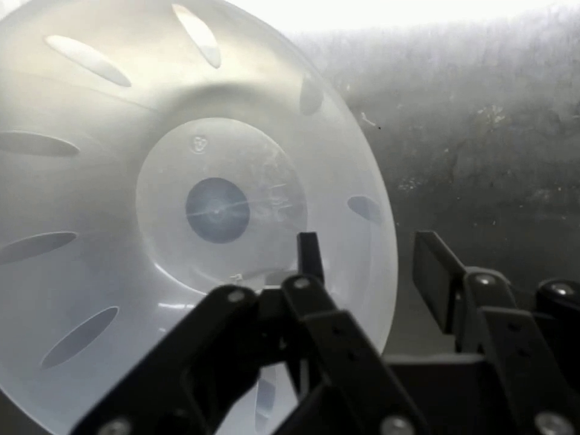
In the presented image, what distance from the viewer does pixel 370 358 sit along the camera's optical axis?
0.085 metres

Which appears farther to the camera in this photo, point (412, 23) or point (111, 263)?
point (111, 263)

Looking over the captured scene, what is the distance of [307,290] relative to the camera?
0.390ft

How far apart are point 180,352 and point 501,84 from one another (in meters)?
0.187

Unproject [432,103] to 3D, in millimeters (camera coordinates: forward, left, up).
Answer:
(214, -69, 56)

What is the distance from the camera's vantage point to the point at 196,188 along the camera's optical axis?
232 millimetres

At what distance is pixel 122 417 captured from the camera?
80 mm

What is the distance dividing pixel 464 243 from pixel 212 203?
0.428ft

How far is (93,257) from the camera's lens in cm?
23.2

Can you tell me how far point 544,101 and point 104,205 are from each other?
0.221 meters

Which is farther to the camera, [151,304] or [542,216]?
[151,304]

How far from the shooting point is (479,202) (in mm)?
217

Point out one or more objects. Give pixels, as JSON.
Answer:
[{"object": "bowl", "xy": [96, 200]}]

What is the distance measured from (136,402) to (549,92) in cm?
20.9

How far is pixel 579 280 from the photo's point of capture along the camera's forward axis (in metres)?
0.212

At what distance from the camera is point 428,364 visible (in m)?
0.091

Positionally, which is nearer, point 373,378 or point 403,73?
point 373,378

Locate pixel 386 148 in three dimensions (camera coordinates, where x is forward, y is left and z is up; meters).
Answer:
(0.223, -0.049, 0.035)
